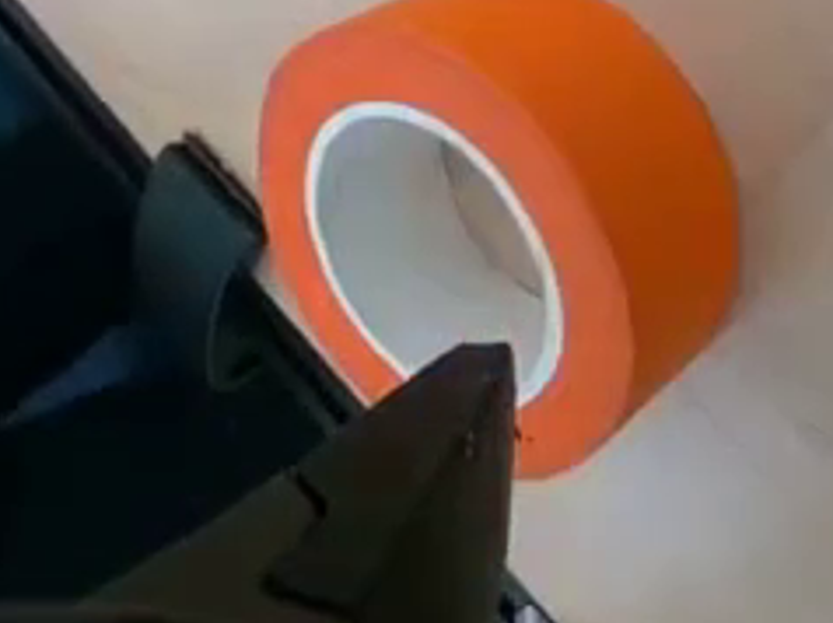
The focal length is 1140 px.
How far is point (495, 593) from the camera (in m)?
0.092
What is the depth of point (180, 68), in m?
0.204
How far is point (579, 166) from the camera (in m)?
0.121
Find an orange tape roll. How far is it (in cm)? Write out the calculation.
Position in the image: (495, 85)
Edge pixels: (358, 18), (643, 399)
Size in pixels = sqrt((643 - 358)^2 + (399 - 18)^2) = 476 px
Real size: about 5.4 cm
Distance from the camera = focal length * real size / size in pixels = 1140 * 5.4 / 476 = 12.9 cm
